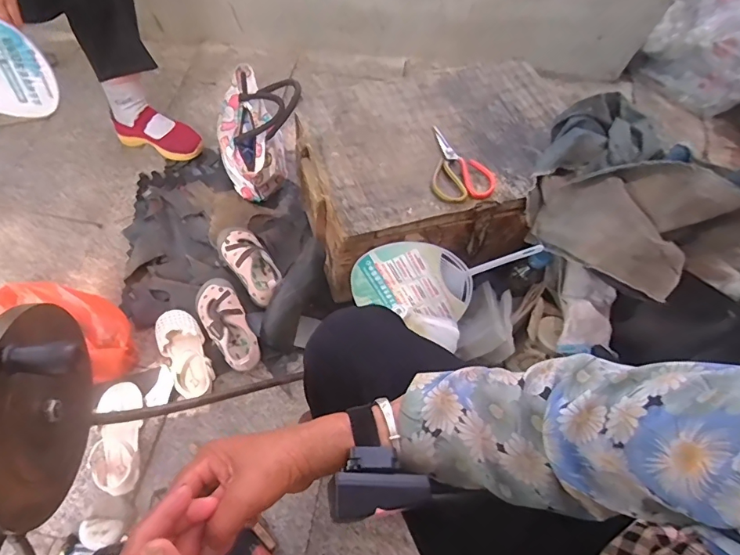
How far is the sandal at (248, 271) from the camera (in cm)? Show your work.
Endpoints: (221, 232), (270, 300)
True size ≈ 16.1 cm
Size in pixels = sqrt((270 - 221)^2 + (300 - 232)^2) = 84 px
Focal length ≈ 440 px
Distance from the camera = focal length * true size / size in pixels = 440 * 16.1 / 84 = 84.3 cm
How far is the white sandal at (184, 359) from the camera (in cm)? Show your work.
Endpoints: (167, 311), (203, 394)
True size ≈ 16.7 cm
Size in pixels = sqrt((203 - 167)^2 + (394 - 311)^2) = 90 px
Distance from the camera = focal length * true size / size in pixels = 440 * 16.7 / 90 = 81.6 cm
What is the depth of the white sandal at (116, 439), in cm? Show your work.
Endpoints: (119, 382), (112, 496)
True size ≈ 19.0 cm
Size in pixels = sqrt((119 - 112)^2 + (496 - 382)^2) = 114 px
Distance from the camera = focal length * true size / size in pixels = 440 * 19.0 / 114 = 73.3 cm
